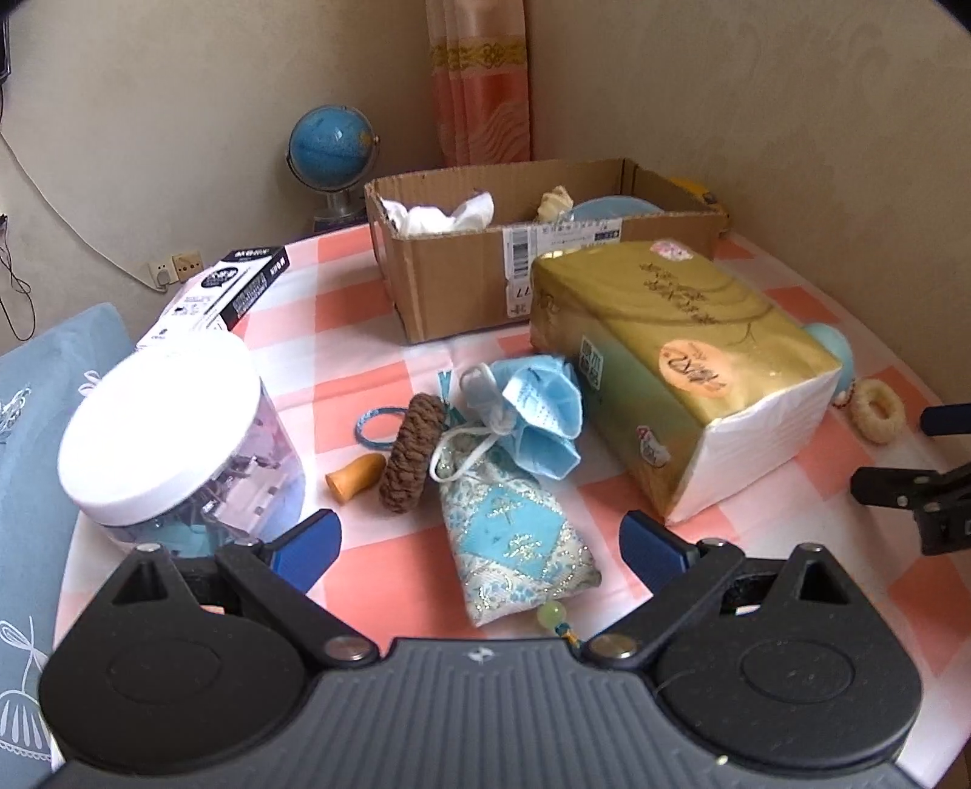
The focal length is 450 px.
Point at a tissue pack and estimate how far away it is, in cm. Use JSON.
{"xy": [703, 387], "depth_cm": 13.9}
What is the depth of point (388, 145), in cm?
103.5
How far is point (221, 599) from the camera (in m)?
0.083
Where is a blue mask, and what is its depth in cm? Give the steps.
Position in the image: (527, 403)
Opposite edges: (517, 465), (523, 357)
Size in pixels = sqrt((523 - 517)**2 + (465 - 357)**2) = 108 px
True size ~ 3.7 cm
Depth = focal length * true size / size in pixels = 450 * 3.7 / 108 = 15.4 cm
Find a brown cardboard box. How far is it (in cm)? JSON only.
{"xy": [446, 283], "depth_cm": 23.6}
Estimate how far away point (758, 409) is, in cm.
13.3
